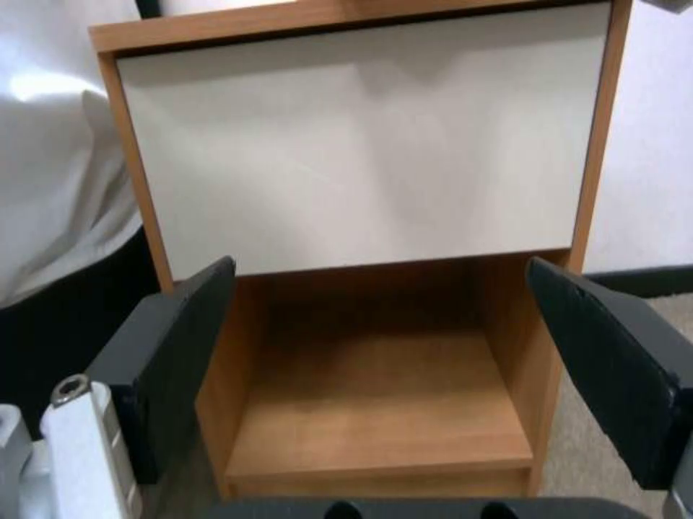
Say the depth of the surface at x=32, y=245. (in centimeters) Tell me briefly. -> The distance from the camera to the surface at x=32, y=245 is 26.1 centimeters.
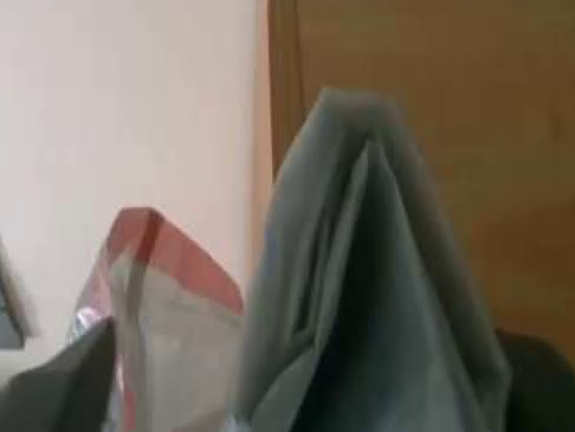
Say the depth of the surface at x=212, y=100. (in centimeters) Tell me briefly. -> The distance from the camera to the surface at x=212, y=100 is 41.7 centimeters.
